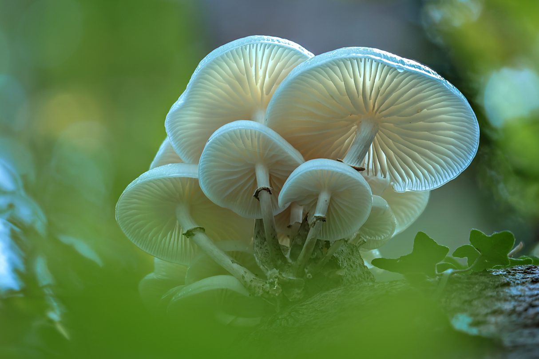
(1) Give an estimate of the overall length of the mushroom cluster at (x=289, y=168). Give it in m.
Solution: Maybe 0.111 m.
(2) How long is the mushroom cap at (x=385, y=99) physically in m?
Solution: I'd say 0.062 m.
